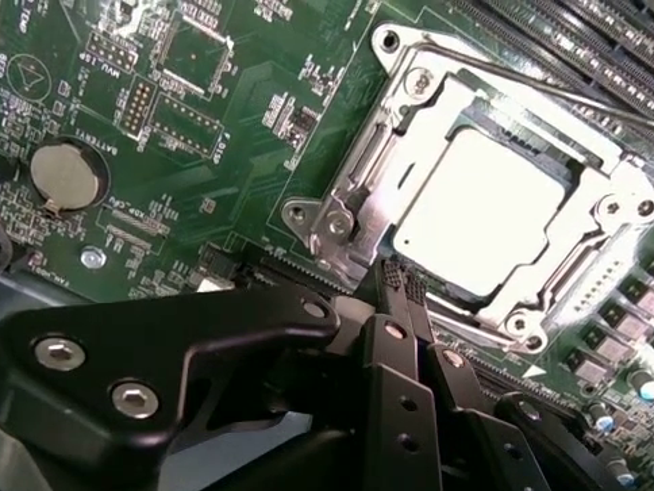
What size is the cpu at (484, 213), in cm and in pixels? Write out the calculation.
True span: about 4.2 cm
Endpoints: (444, 278), (521, 155)
Apparent span = sqrt((521 - 444)^2 + (278 - 155)^2) = 145 px
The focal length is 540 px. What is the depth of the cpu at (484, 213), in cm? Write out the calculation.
Depth = focal length * true span / apparent span = 540 * 4.2 / 145 = 15.6 cm
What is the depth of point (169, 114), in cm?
15.5
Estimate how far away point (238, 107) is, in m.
0.154
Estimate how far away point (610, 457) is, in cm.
21.3
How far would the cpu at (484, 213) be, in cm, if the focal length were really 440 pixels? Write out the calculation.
Depth = focal length * true span / apparent span = 440 * 4.2 / 145 = 12.7 cm
